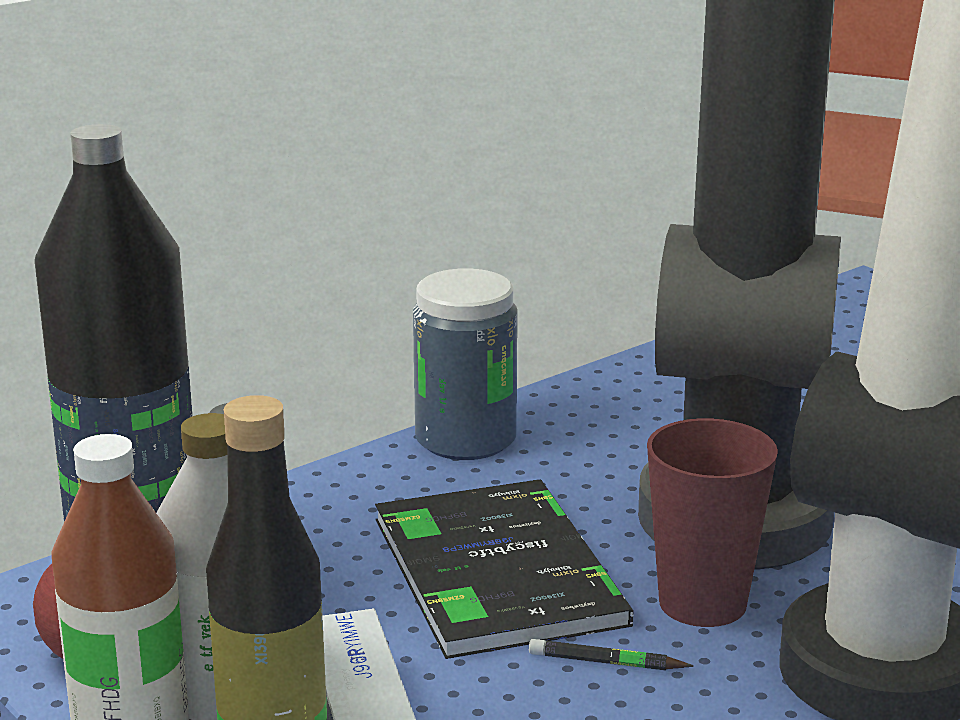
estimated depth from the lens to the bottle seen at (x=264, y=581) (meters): 0.910
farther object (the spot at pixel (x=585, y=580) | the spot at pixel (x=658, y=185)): spot at pixel (x=658, y=185)
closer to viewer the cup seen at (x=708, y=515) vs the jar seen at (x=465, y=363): cup
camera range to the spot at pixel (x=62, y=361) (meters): 1.083
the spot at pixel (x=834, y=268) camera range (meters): 1.134
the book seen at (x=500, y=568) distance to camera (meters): 1.174
